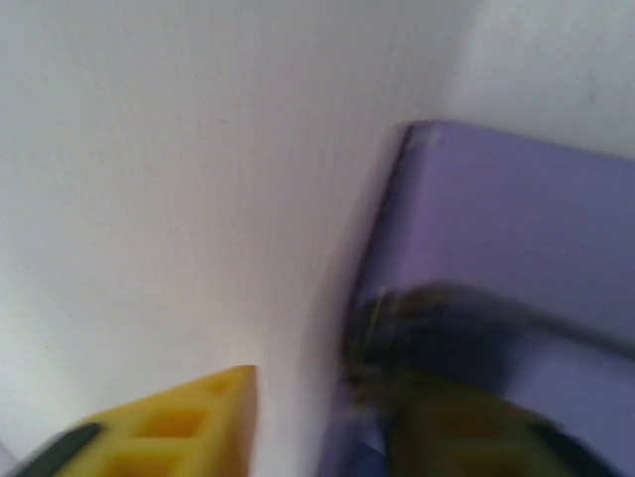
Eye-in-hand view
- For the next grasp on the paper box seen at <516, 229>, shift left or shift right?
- Right
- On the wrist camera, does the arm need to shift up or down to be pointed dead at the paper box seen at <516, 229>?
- Up
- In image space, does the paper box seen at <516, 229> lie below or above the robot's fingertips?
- Above
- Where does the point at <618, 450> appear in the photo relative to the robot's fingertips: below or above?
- Below
